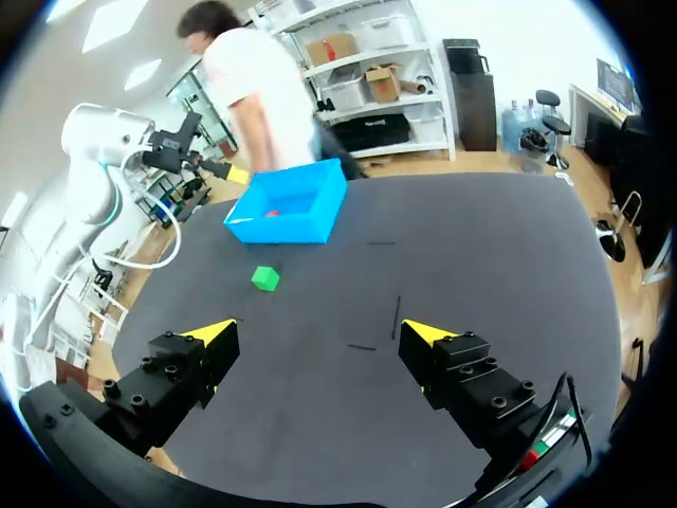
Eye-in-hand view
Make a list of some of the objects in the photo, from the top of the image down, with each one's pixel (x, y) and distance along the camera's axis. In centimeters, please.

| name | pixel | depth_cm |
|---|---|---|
| cardboard box | [385, 87] | 120.7 |
| clear plastic bin | [347, 88] | 129.4 |
| white metal shelf | [408, 98] | 124.3 |
| clear plastic bin | [426, 122] | 137.6 |
| white metal shelf | [409, 146] | 157.8 |
| blue box | [299, 204] | 50.1 |
| green cube | [264, 278] | 35.3 |

